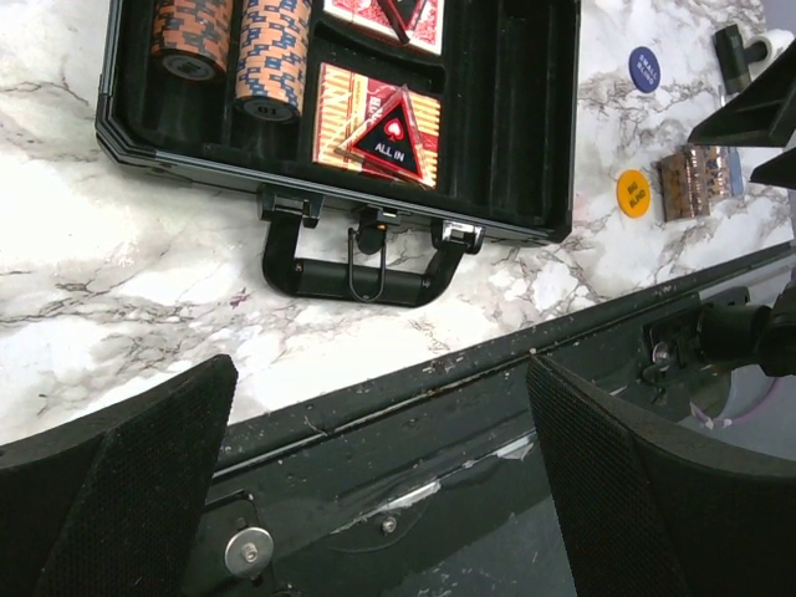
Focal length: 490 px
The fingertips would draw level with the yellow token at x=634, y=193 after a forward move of 324 millimeters.
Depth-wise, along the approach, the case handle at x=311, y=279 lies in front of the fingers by 131 millimeters.
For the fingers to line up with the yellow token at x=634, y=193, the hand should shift 246 millimeters right.
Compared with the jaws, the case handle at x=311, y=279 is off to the left.
